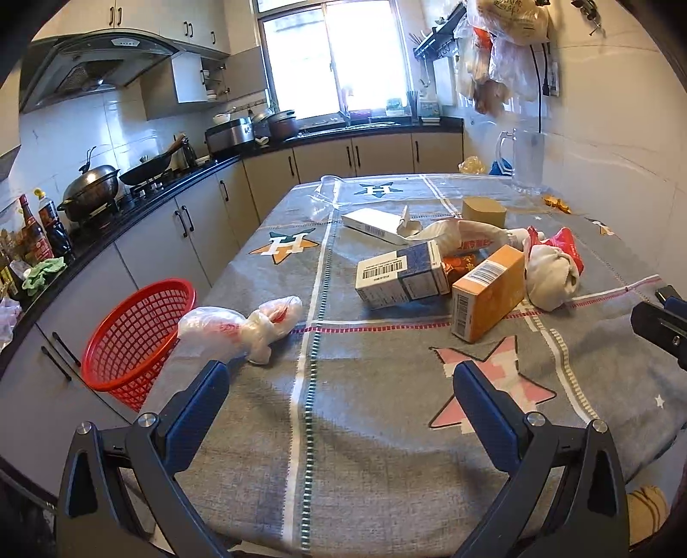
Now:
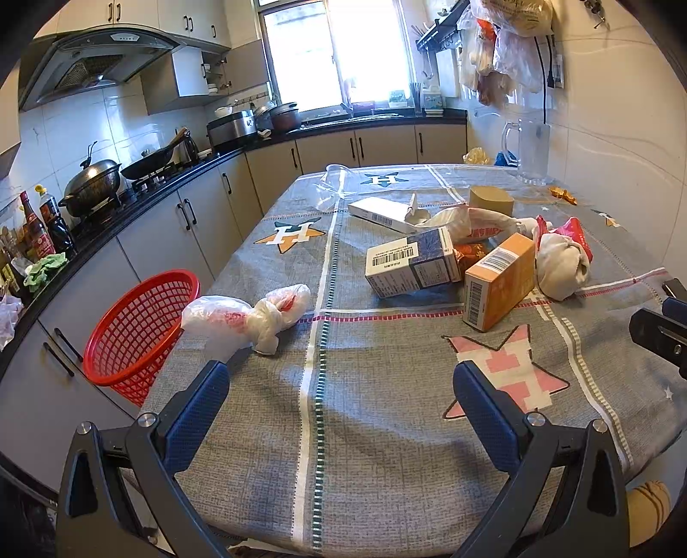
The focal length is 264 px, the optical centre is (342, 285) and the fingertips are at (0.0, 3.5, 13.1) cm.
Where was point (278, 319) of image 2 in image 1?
[270, 330]
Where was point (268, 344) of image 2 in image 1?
[261, 353]
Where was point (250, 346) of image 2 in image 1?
[244, 355]
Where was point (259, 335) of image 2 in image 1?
[253, 345]
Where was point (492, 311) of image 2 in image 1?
[479, 323]
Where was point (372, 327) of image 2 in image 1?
[361, 338]
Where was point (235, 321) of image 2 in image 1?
[229, 331]
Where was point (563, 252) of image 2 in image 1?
[552, 263]
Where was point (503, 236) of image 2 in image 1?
[493, 247]
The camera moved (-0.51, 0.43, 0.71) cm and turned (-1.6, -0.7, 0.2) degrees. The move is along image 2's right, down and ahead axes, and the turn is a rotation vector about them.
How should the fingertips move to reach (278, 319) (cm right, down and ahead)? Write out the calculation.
Same point in image 1: (270, 330)
Lens distortion: small
With the camera's turn undone = (270, 330) rotated by (1.6, 0.7, -0.2) degrees = (274, 323)
Disparity in x = 274 - 278 = -4 px, too small to triangulate
Depth: about 19.3 cm
Right of the camera = (x - centre x) * depth / focal length = (278 - 342) * 19.3 / 264 = -4.7 cm
Down from the camera = (y - centre y) * depth / focal length = (319 - 285) * 19.3 / 264 = 2.5 cm
From the fingertips = (right, down, depth) - fingertips = (-4.7, 2.5, 19.3) - (0.0, 3.5, 13.1) = (-4.7, -1.0, 6.2) cm
Is that point where the fingertips would close? no
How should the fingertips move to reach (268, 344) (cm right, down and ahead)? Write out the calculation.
Same point in image 1: (261, 353)
Lens distortion: small
With the camera's turn undone = (261, 353) rotated by (1.6, 0.7, -0.2) degrees = (265, 345)
Disparity in x = 265 - 268 = -3 px, too small to triangulate
Depth: about 19.0 cm
Right of the camera: about -5.6 cm
Down from the camera: about 4.4 cm
From the fingertips = (right, down, depth) - fingertips = (-5.6, 4.4, 19.0) - (0.0, 3.5, 13.1) = (-5.6, 0.9, 5.9) cm
Is that point where the fingertips would close? no
